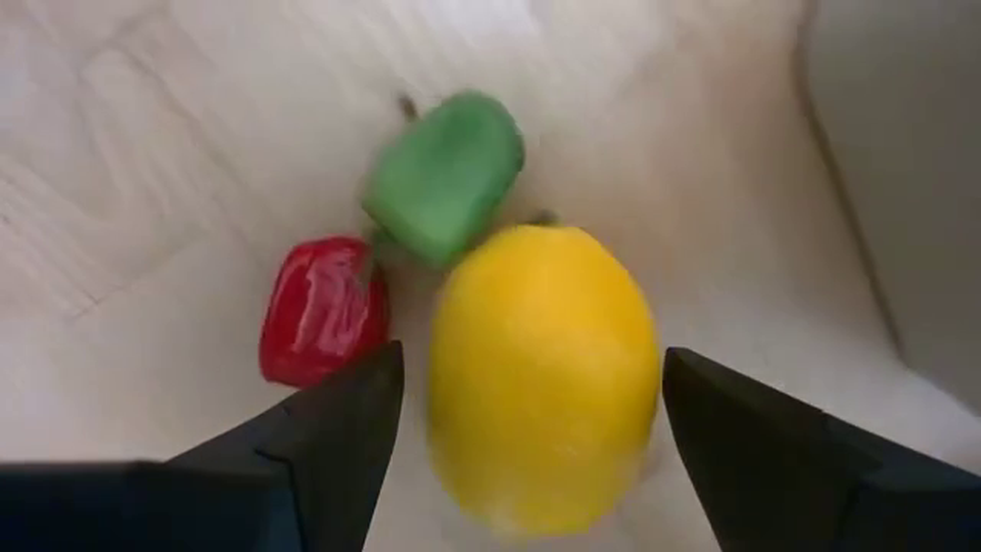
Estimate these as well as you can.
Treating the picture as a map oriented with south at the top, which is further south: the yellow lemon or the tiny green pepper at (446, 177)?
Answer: The tiny green pepper
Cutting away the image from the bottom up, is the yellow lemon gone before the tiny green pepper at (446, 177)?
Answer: Yes
